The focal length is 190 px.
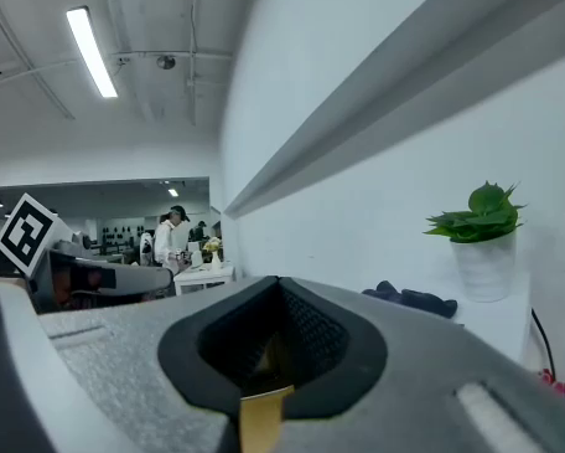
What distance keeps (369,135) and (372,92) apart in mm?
127

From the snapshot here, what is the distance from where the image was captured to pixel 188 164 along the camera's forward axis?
109.34 inches

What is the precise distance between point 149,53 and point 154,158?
1680 millimetres

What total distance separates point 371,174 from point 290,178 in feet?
1.742

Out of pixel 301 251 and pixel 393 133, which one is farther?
pixel 301 251

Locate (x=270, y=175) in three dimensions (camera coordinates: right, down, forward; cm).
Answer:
(-7.2, -30.4, 109.4)

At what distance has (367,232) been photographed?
565 millimetres

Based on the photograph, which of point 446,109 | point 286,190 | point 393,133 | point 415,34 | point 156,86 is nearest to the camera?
point 415,34

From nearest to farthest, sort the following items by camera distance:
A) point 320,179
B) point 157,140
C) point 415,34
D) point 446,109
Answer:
point 415,34, point 446,109, point 320,179, point 157,140

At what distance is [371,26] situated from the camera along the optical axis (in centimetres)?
22.3

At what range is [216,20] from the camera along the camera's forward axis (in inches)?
39.64

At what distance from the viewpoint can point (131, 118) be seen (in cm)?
235.3

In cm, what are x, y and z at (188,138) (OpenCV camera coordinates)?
(-161.7, -144.3, 275.4)

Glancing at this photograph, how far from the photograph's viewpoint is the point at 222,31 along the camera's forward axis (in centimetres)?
114.0

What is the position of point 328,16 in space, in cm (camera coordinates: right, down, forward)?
(12.8, -55.0, 30.1)

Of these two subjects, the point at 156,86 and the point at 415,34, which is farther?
the point at 156,86

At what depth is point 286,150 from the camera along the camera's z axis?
74.5 cm

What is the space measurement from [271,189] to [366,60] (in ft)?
3.313

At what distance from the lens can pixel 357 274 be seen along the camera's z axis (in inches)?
25.08

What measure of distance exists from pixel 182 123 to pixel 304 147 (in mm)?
3053

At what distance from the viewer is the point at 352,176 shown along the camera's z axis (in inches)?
22.69

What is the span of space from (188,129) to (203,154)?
1.781ft
